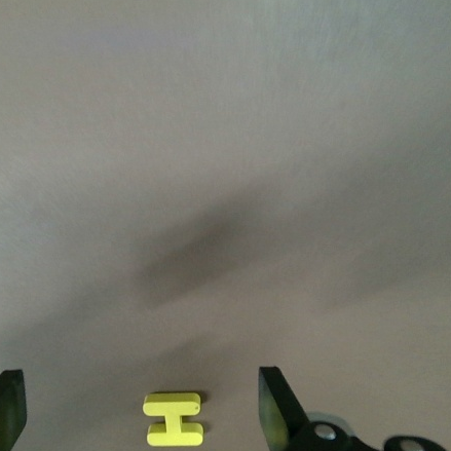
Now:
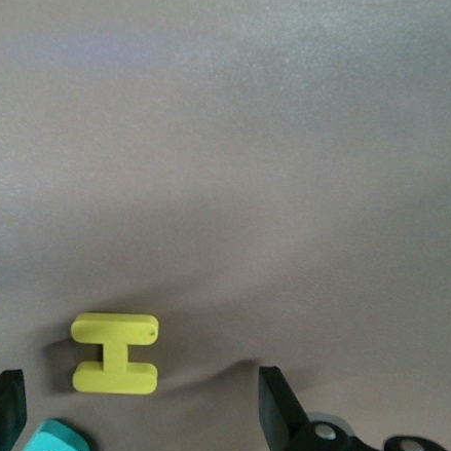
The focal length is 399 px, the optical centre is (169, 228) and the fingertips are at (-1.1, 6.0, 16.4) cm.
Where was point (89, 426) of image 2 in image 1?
out of view
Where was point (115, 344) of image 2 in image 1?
[172, 415]
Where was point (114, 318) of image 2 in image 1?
[170, 399]
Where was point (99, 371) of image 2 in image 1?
[163, 433]
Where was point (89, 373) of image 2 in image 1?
[157, 434]
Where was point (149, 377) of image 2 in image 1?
[197, 435]
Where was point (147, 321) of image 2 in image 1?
[192, 399]
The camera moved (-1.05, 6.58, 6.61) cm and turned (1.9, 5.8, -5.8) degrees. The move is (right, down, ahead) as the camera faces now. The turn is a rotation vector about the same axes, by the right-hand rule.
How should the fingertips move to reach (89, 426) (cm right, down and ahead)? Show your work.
In image 1: out of view, so can't triangulate
Depth by eye: about 16.2 cm
Right of the camera = (x - centre x) * depth / focal length = (89 - 169) * 16.2 / 399 = -3.2 cm
Down from the camera = (y - centre y) * depth / focal length = (426 - 228) * 16.2 / 399 = 8.0 cm
From the fingertips = (right, down, depth) - fingertips = (-3.2, 8.0, 16.2) - (-1.1, 6.0, 16.4) = (-2.1, 2.0, -0.2) cm
Is that point where the fingertips would close? no
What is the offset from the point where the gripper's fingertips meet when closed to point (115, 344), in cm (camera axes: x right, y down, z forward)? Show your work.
In image 1: (172, 415)
Lens distortion: small
With the camera's turn undone = (172, 415) rotated by (-1.9, -5.8, 5.8) degrees = (111, 430)
Disparity in y = 430 - 344 = 86 px
Pixels from centre = 430 - 228 = 202 px
Depth = (focal length * move down - pixels from centre * move ahead) / disparity = (399 * 6.58 - 202 * 6.61) / 86 = (2625.42 - 1335.22) / 86 = 1290.2 / 86 = 15.0 cm
Right of the camera = (x - centre x) * depth / focal length = (115 - 169) * 15.0 / 399 = -2.0 cm
Down from the camera = (y - centre y) * depth / focal length = (344 - 228) * 15.0 / 399 = 4.4 cm
From the fingertips = (right, down, depth) - fingertips = (-2.0, 4.4, 15.0) - (-1.1, 6.0, 16.4) = (-0.9, -1.6, -1.4) cm
Is that point where the fingertips would close? maybe
